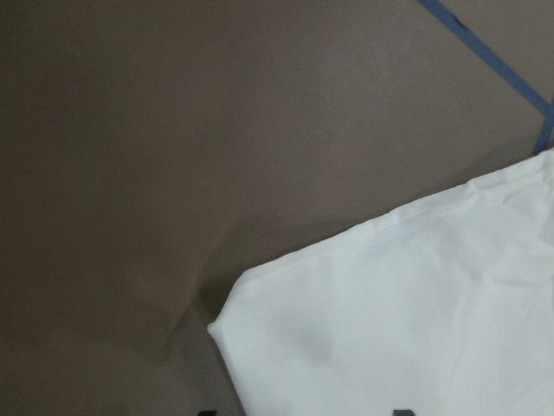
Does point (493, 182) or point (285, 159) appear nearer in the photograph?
point (285, 159)

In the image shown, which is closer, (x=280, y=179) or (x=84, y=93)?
(x=84, y=93)

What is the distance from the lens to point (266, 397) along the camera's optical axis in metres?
0.17

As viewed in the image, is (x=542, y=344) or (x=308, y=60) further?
(x=542, y=344)

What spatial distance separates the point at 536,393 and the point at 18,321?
284mm

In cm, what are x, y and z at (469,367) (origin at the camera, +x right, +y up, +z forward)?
(10.7, -8.7, 22.3)

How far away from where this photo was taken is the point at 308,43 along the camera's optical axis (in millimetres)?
196

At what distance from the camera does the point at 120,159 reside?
0.17m

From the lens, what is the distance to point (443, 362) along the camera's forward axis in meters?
0.21

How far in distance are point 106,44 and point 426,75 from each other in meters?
0.16

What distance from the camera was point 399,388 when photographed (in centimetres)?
20.1

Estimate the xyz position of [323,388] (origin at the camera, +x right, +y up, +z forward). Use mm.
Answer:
(21, -82, 185)

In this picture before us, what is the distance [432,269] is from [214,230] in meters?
0.12

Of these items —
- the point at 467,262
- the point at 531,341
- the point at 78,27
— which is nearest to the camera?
the point at 78,27

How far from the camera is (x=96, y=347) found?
0.535 feet

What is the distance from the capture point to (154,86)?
0.17 m

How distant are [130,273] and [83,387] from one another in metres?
0.05

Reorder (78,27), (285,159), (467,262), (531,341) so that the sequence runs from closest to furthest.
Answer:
(78,27)
(285,159)
(467,262)
(531,341)

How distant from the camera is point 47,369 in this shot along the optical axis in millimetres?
157

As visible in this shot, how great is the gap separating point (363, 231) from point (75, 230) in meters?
0.13

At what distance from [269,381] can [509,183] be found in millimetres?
178

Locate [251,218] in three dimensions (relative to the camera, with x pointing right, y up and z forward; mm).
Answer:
(-12, -4, 186)

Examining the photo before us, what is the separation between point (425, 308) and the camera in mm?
208
